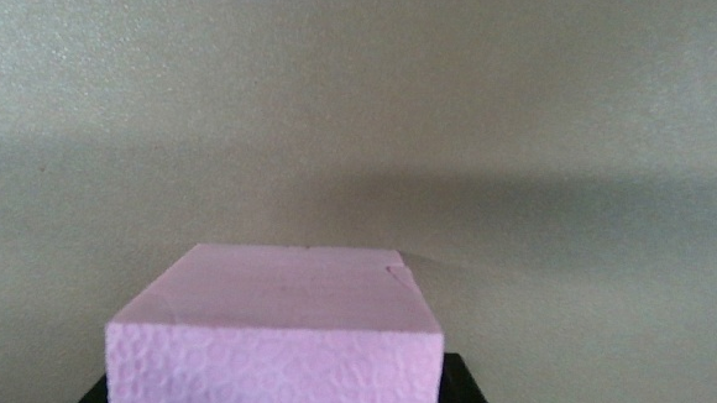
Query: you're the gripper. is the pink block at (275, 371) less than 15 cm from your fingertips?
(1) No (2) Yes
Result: 2
